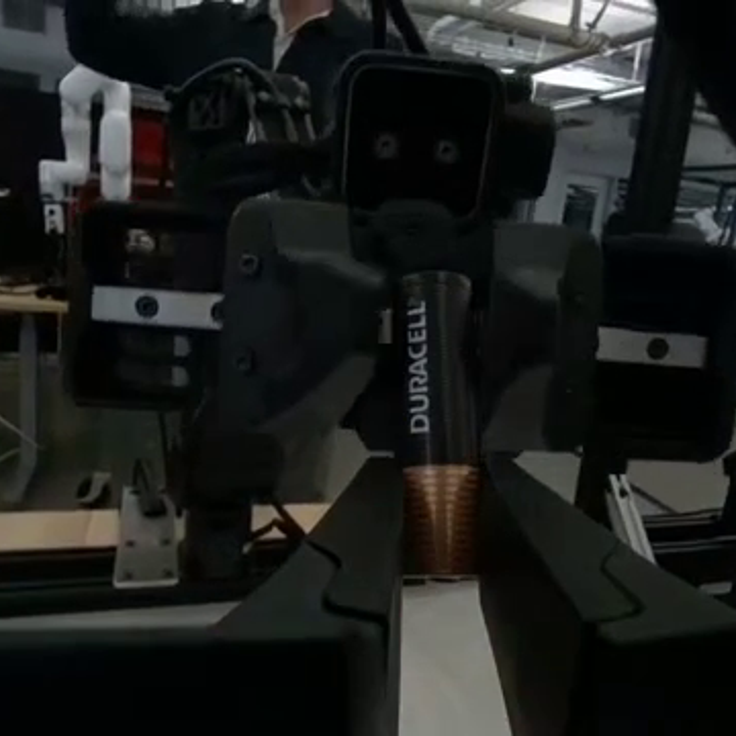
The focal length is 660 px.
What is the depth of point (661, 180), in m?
0.571
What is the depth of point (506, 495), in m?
0.089
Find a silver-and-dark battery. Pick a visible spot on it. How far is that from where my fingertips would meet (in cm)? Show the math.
Where the fingertips would meet: pixel (436, 489), depth ≈ 11.0 cm
Silver-and-dark battery: pixel (432, 313), depth ≈ 10.8 cm
Ahead = object depth - fingertip depth = 10.8 - 11.0 = -0.2 cm
Right of the fingertips ≈ -0.1 cm
Down from the fingertips ≈ -2.9 cm
Straight-line distance = sqrt(ahead^2 + right^2 + down^2) = sqrt((-0.2)^2 + (-0.1)^2 + (-2.9)^2) = 2.9 cm
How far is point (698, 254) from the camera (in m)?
0.191
